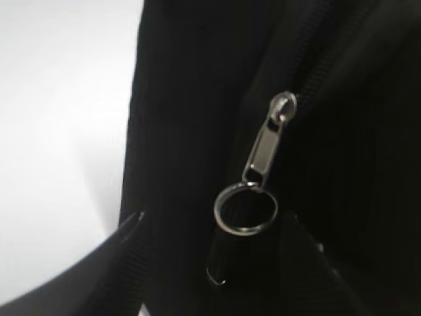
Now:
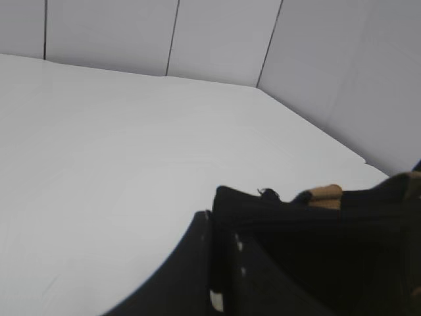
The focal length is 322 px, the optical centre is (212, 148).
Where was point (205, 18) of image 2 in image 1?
out of view
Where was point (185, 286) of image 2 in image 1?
on the gripper
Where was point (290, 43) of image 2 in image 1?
out of view
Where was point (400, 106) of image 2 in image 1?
out of view
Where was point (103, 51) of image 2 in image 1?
out of view
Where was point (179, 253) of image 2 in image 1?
on the gripper
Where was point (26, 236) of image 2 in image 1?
out of view
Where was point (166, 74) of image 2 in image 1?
out of view
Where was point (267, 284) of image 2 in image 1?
on the gripper
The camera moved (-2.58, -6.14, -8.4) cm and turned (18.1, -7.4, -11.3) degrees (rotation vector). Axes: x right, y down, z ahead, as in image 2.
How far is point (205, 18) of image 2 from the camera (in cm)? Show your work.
In image 1: out of view, so can't triangulate
Depth by eye ≈ 84.5 cm
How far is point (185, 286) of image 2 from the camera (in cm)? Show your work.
In image 1: it moves with the camera, so can't triangulate
Depth by eye ≈ 7.2 cm
